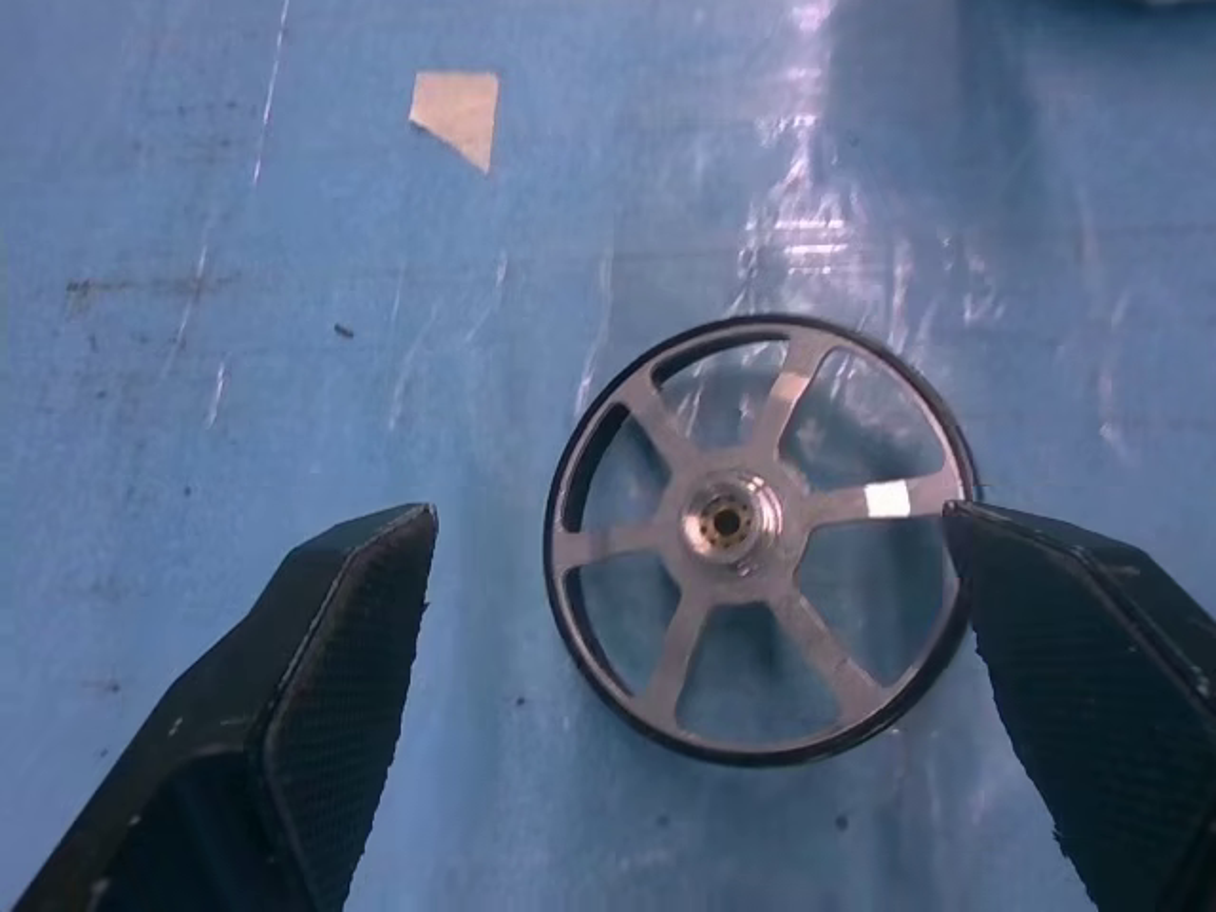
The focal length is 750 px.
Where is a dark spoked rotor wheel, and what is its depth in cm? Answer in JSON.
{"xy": [732, 523], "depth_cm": 13.7}
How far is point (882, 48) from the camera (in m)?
0.17
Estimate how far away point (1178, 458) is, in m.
0.14
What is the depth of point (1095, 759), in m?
0.07
